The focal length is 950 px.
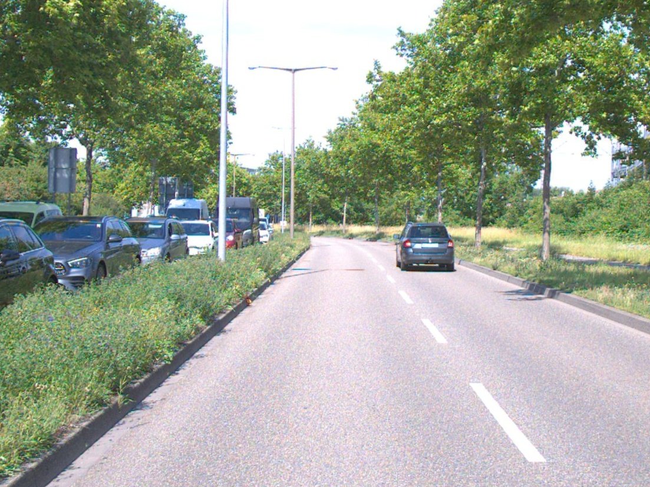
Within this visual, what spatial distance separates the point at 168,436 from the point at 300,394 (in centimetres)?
198

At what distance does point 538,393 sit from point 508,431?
67.5 inches

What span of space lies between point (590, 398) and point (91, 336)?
14.5 ft

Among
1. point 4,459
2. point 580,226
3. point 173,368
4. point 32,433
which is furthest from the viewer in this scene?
point 580,226

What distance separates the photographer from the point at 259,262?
72.9 ft

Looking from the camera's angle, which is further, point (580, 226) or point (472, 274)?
point (580, 226)

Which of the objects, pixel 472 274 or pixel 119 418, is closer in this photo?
pixel 119 418

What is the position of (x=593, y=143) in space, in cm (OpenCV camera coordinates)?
(791, -280, 2762)

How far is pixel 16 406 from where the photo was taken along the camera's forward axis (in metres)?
6.41

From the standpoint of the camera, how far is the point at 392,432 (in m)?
7.12

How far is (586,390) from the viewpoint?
350 inches

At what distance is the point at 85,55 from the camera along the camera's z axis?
33099 millimetres

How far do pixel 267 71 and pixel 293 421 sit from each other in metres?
50.0

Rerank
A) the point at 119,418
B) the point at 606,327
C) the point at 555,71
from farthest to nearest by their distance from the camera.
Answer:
1. the point at 555,71
2. the point at 606,327
3. the point at 119,418

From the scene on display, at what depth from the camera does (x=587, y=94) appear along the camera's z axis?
90.1 ft

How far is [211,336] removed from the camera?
12.5 meters

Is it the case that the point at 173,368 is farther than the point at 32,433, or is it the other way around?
the point at 173,368

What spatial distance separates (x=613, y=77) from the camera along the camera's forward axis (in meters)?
27.5

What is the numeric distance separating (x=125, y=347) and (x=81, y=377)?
61 cm

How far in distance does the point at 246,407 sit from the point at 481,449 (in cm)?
236

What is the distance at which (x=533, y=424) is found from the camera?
7381mm

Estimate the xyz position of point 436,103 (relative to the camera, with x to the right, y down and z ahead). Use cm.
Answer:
(512, -614, 4347)

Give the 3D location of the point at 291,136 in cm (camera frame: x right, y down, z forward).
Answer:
(-195, -600, 5609)
